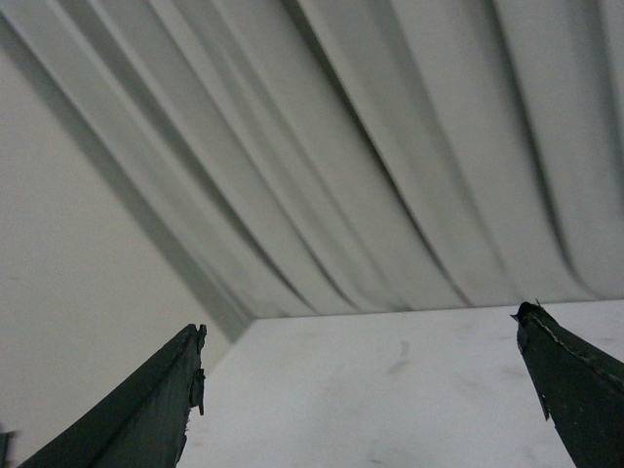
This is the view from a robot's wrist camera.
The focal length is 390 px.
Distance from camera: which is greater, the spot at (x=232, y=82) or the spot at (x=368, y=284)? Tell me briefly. The spot at (x=368, y=284) is more distant.
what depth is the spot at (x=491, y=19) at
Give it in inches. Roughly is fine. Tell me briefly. 13 in.
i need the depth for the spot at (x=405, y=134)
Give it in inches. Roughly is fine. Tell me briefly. I'd say 17 in.
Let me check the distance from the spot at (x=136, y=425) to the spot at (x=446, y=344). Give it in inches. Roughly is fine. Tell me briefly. Around 23 in.
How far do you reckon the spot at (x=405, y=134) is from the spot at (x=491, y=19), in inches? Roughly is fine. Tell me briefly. Somewhere around 5 in.
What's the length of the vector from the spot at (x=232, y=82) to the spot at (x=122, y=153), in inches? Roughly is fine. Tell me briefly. Approximately 14 in.
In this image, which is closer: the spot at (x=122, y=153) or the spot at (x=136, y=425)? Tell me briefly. The spot at (x=136, y=425) is closest.
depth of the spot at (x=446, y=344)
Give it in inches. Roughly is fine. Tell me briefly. The spot at (x=446, y=344) sits about 23 in away.
